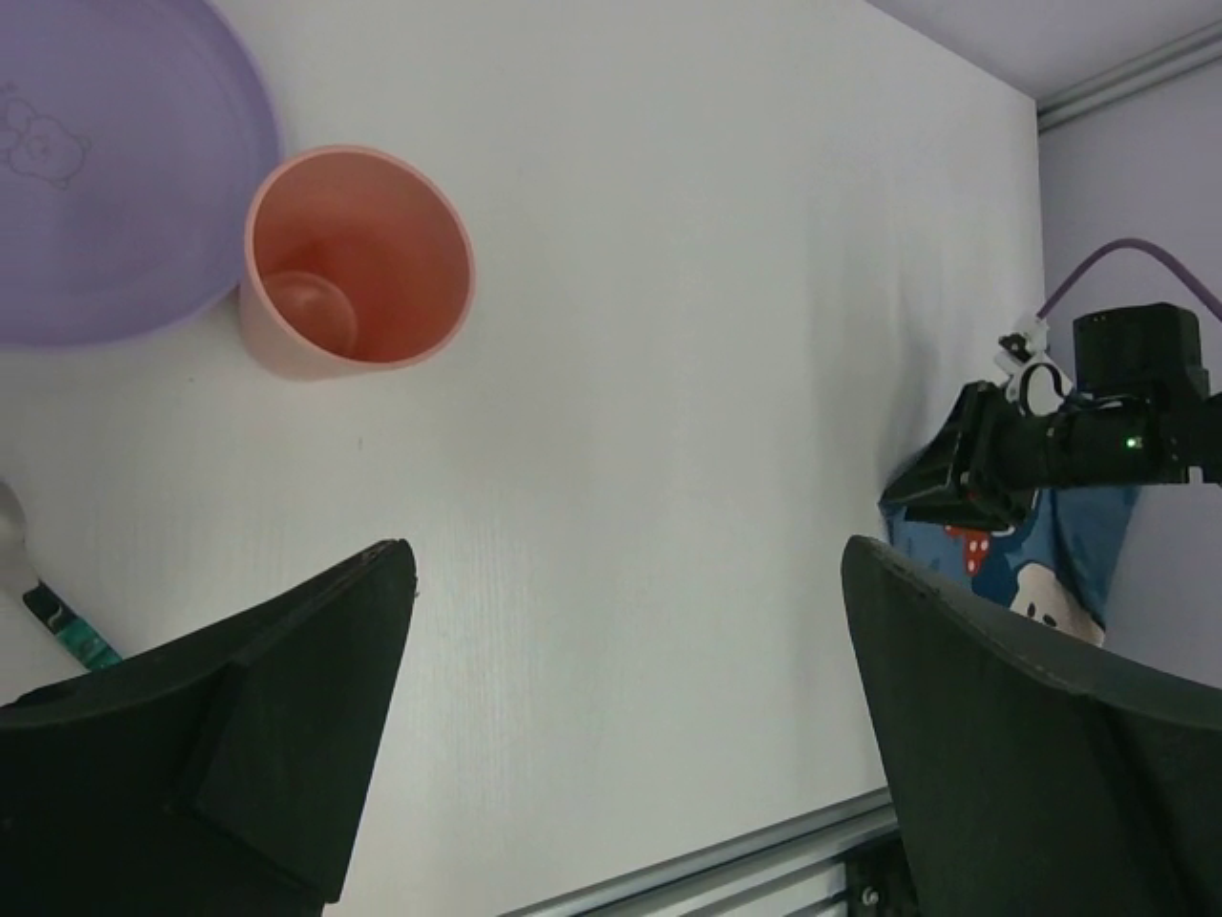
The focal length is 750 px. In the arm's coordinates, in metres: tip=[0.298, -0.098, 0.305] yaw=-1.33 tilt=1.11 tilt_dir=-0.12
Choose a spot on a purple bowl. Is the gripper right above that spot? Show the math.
Purple bowl: pixel (138, 123)
Going straight down, the gripper lands at: (316, 555)
Error right in the image ≈ -0.093 m
Error up in the image ≈ 0.205 m
Image right, in the arm's axes = (cos(yaw), sin(yaw)) = (cos(-1.33), sin(-1.33)) = (0.238, -0.971)
Image up, in the arm's axes = (-sin(yaw), cos(yaw)) = (0.971, 0.238)
Move = error right × image right + error up × image up = -0.093 × (0.238, -0.971) + 0.205 × (0.971, 0.238) = (0.177, 0.139) m
Goal = tip + move = (0.298, -0.098) + (0.177, 0.139) = (0.475, 0.041) m
Distance to move = √(0.177² + 0.139²) = 0.225 m
Lined up (within 0.02 m)? 0.225 ≥ 0.02, so no
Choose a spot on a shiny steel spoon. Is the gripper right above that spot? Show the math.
Shiny steel spoon: pixel (79, 639)
Going straight down, the gripper lands at: (316, 555)
Error right in the image ≈ -0.099 m
Error up in the image ≈ -0.037 m
Image right, in the arm's axes = (cos(yaw), sin(yaw)) = (cos(-1.33), sin(-1.33)) = (0.238, -0.971)
Image up, in the arm's axes = (-sin(yaw), cos(yaw)) = (0.971, 0.238)
Move = error right × image right + error up × image up = -0.099 × (0.238, -0.971) + (-0.037) × (0.971, 0.238) = (-0.059, 0.087) m
Goal = tip + move = (0.298, -0.098) + (-0.059, 0.087) = (0.239, -0.011) m
Distance to move = √((-0.059)² + 0.087²) = 0.105 m
Lined up (within 0.02 m)? 0.105 ≥ 0.02, so no
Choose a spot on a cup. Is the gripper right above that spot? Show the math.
Cup: pixel (358, 281)
Going straight down, the gripper lands at: (316, 555)
Error right in the image ≈ 0.007 m
Error up in the image ≈ 0.138 m
Image right, in the arm's axes = (cos(yaw), sin(yaw)) = (cos(-1.33), sin(-1.33)) = (0.238, -0.971)
Image up, in the arm's axes = (-sin(yaw), cos(yaw)) = (0.971, 0.238)
Move = error right × image right + error up × image up = 0.007 × (0.238, -0.971) + 0.138 × (0.971, 0.238) = (0.136, 0.026) m
Goal = tip + move = (0.298, -0.098) + (0.136, 0.026) = (0.434, -0.072) m
Distance to move = √(0.136² + 0.026²) = 0.138 m
Lined up (within 0.02 m)? 0.138 ≥ 0.02, so no
